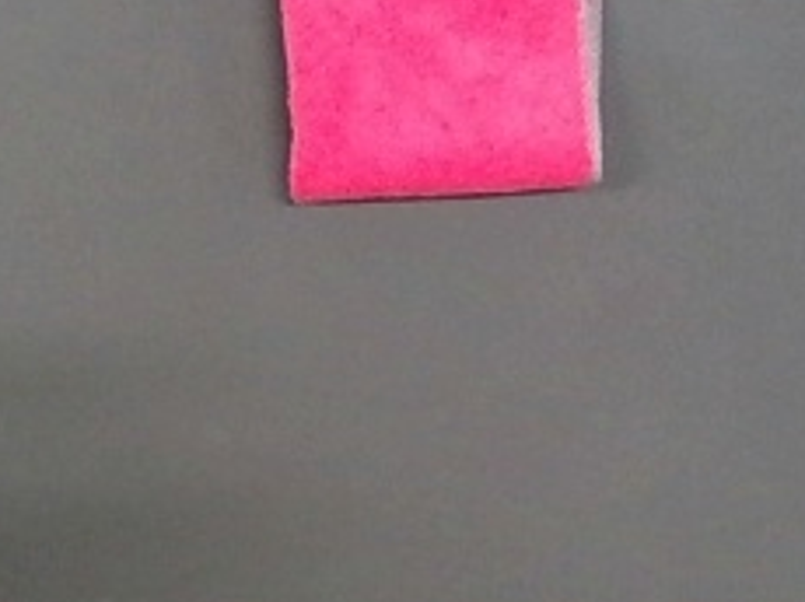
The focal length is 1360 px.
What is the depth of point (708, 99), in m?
0.536
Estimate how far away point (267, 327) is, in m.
0.560
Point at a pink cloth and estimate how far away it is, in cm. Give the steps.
Pixel: (439, 1)
Edges: (284, 44), (596, 30)
Size in pixels = √((596 − 284)² + (44 − 30)²) = 312 px
True size ≈ 11.9 cm
Depth = focal length × true size ÷ size in pixels = 1360 × 11.9 ÷ 312 = 51.9 cm
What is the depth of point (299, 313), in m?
0.558
